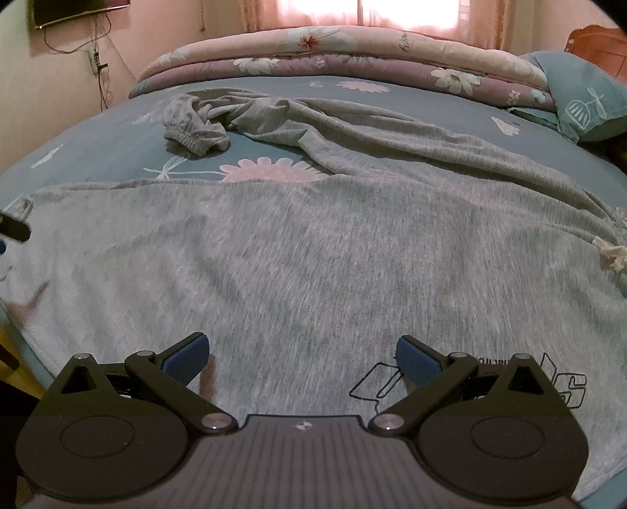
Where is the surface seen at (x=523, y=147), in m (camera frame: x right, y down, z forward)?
(0.413, -0.227, 0.398)

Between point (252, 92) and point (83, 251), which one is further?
point (252, 92)

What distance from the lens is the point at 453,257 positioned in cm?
18.4

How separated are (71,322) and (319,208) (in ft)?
0.712

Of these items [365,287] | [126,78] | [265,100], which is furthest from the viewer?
[126,78]

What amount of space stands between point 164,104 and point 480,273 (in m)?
0.862

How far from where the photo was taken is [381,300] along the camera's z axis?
16.8 centimetres

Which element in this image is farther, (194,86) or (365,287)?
(194,86)

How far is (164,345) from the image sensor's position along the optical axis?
15.4 cm

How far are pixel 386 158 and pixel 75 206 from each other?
1.288ft

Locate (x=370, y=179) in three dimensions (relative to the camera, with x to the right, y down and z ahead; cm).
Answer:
(5.6, -7.5, 23.6)

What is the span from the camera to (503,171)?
0.264 m

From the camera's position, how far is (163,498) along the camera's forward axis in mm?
31

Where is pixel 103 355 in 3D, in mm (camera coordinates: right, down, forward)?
(-128, 56, 148)

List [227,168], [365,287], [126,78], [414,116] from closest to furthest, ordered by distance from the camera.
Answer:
1. [365,287]
2. [227,168]
3. [414,116]
4. [126,78]

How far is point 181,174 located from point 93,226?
4.80 inches

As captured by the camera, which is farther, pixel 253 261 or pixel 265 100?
pixel 265 100

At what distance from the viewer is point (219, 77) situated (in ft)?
3.082

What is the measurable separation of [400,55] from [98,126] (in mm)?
972

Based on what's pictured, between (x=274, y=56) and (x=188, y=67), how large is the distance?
0.401m

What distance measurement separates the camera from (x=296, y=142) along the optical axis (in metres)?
0.336

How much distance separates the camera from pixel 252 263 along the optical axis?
0.193 meters

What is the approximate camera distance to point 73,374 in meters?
0.062
